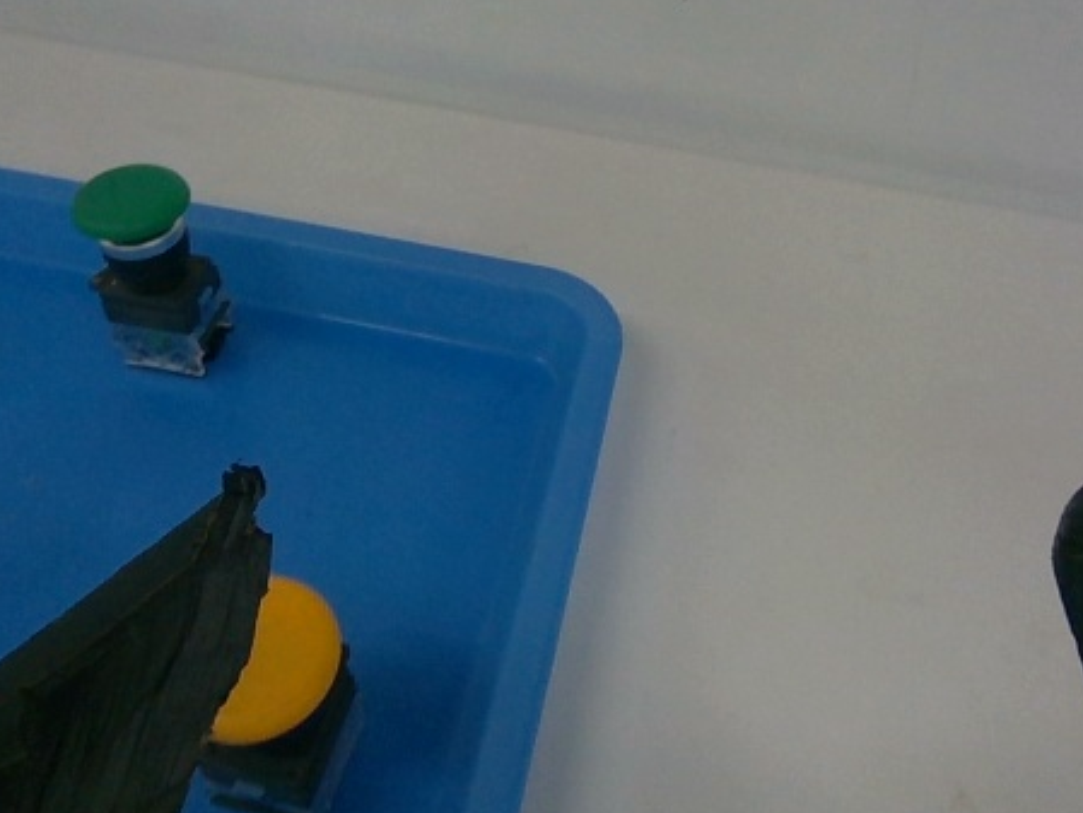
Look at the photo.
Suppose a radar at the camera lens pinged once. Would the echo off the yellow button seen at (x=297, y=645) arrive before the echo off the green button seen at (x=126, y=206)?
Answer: yes
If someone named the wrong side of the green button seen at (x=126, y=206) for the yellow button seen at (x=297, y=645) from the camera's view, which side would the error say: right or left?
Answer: left
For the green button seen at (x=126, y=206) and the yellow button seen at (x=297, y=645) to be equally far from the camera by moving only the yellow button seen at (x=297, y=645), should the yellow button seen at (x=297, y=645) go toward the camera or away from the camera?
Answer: away from the camera
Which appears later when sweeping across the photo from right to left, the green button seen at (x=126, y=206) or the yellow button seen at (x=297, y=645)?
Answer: the green button
